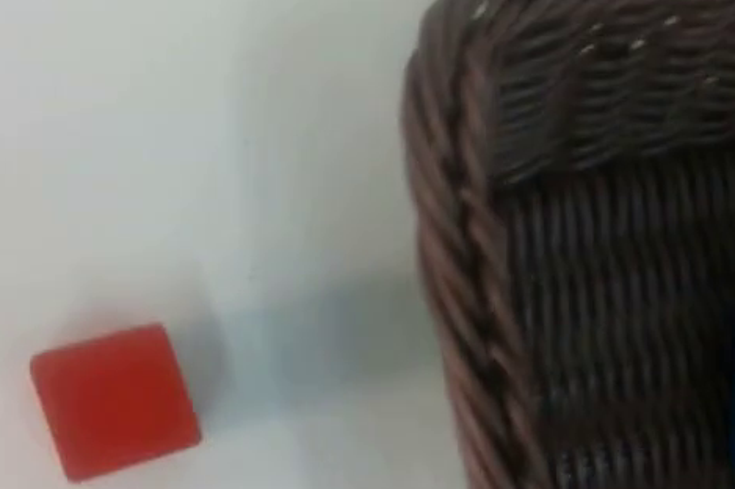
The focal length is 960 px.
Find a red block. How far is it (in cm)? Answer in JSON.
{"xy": [116, 405], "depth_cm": 21.3}
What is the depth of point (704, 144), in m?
0.29
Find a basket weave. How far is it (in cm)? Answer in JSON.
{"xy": [646, 149], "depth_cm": 28.0}
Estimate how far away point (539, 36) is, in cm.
20.9
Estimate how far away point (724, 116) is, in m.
0.28
